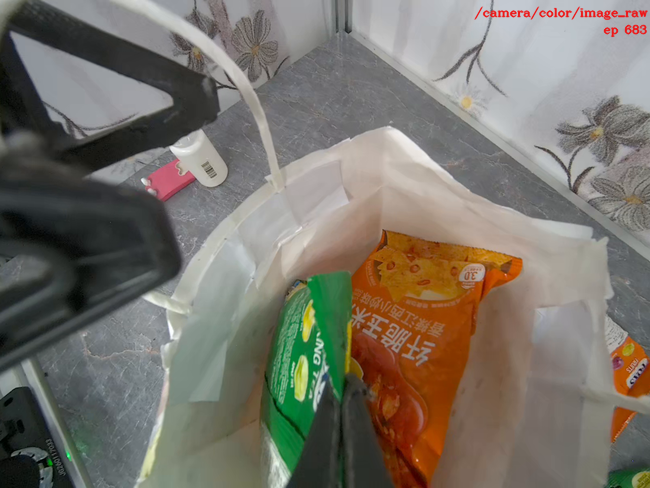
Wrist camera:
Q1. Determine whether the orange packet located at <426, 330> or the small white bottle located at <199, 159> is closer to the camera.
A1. orange packet

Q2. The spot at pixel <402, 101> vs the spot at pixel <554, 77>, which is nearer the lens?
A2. spot at pixel <554, 77>

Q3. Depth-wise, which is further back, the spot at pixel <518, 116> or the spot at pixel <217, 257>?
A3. spot at pixel <518, 116>

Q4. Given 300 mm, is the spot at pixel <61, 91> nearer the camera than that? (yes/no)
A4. No.

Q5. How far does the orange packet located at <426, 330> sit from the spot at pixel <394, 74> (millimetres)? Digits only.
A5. 496

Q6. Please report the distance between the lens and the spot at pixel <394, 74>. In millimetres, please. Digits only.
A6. 512

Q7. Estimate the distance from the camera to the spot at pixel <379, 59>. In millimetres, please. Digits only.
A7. 526

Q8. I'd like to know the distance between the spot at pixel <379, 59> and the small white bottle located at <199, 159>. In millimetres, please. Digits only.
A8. 385

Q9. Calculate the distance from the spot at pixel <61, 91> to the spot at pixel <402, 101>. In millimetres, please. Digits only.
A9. 505

